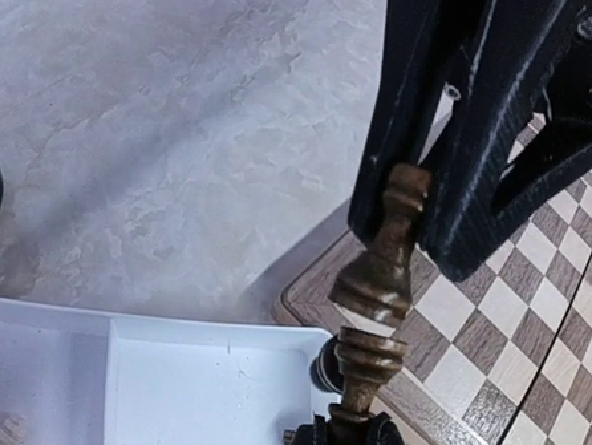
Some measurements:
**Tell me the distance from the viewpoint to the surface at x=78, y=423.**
From the lens, the surface at x=78, y=423 is about 19.5 centimeters away.

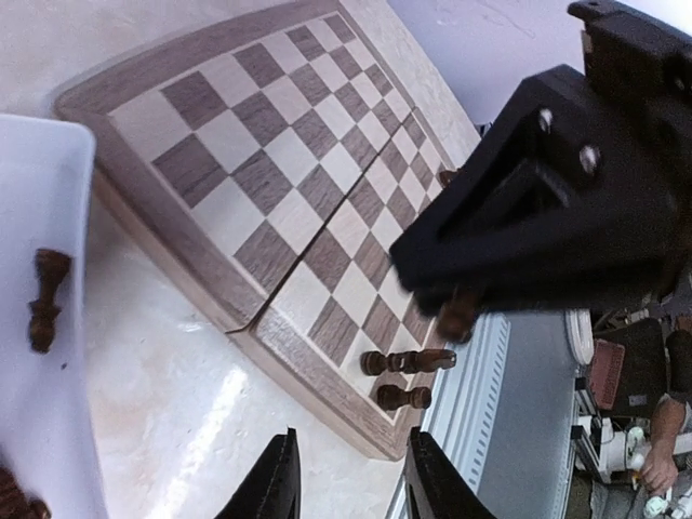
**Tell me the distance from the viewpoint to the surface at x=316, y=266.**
From the lens, the surface at x=316, y=266 is about 21.6 centimeters away.

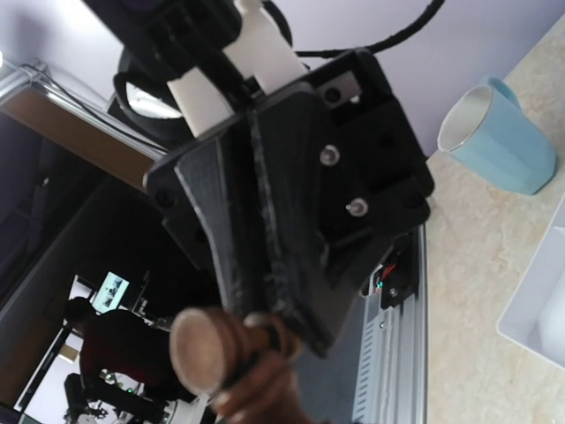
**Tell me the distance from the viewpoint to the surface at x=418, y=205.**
From the lens, the surface at x=418, y=205 is about 16.3 centimeters away.

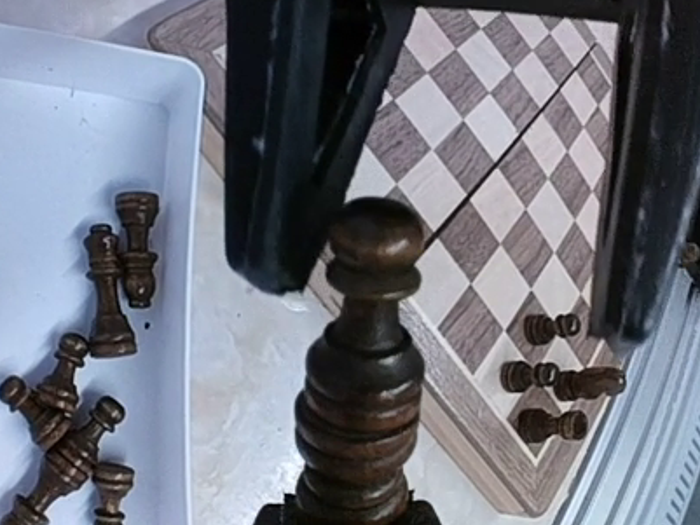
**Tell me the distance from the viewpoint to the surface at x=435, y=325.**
From the lens, the surface at x=435, y=325 is about 26.8 centimeters away.

